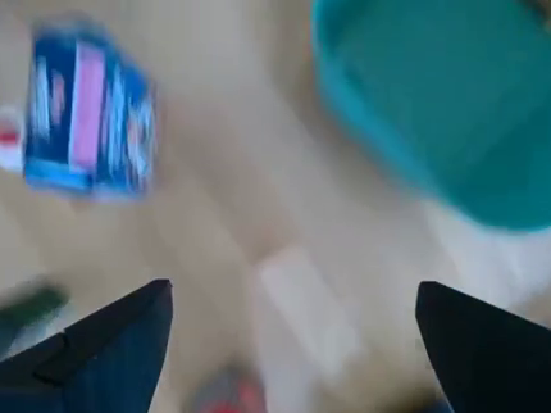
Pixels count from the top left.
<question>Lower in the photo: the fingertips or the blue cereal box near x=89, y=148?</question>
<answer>The fingertips.</answer>
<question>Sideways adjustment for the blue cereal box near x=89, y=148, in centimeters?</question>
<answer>Left 9 centimeters.</answer>
